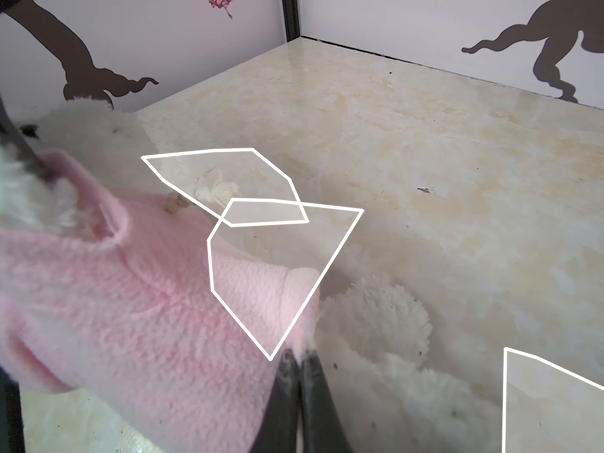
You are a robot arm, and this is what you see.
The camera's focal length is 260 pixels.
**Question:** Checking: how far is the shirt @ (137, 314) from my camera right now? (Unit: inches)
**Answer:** 3.4 inches

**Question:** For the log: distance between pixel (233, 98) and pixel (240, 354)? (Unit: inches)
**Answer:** 20.4 inches

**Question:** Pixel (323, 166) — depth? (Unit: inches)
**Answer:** 14.1 inches

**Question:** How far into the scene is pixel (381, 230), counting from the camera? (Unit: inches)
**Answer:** 11.2 inches

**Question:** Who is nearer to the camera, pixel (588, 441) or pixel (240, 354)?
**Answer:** pixel (240, 354)

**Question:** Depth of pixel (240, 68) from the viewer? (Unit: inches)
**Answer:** 23.8 inches

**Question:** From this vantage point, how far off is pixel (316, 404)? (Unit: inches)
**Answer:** 2.7 inches

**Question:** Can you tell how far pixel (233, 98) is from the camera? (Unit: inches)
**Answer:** 20.2 inches

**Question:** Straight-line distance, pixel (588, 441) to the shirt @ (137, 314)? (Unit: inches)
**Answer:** 10.5 inches

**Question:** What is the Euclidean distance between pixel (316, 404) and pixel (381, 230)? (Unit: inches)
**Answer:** 9.2 inches

